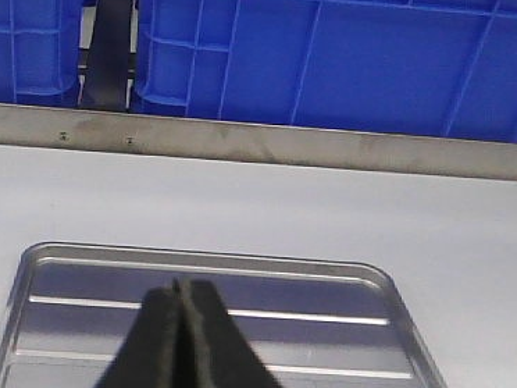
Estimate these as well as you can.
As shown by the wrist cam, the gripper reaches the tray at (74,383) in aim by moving down.
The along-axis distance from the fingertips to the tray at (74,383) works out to 19 cm.
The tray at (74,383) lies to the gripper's left.
